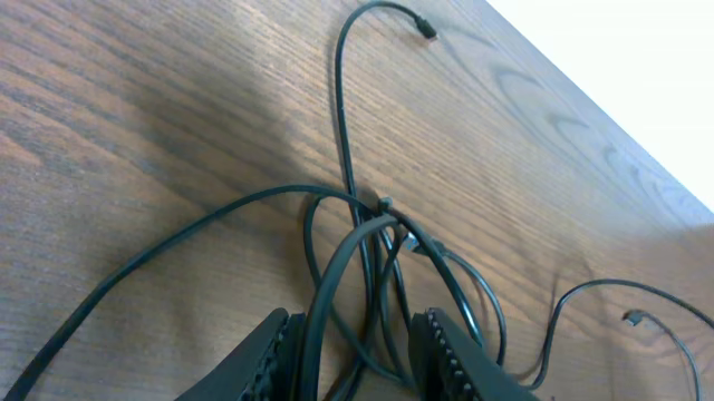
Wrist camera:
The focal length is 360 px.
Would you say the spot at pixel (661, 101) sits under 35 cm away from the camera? no
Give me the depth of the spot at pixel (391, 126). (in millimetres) about 272 mm
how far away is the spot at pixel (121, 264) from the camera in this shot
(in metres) about 0.155 m
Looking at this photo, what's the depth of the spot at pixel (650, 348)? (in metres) about 0.430 m
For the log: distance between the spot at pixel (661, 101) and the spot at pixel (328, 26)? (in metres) about 0.519 m
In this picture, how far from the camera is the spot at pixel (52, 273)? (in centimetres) about 14.1 cm
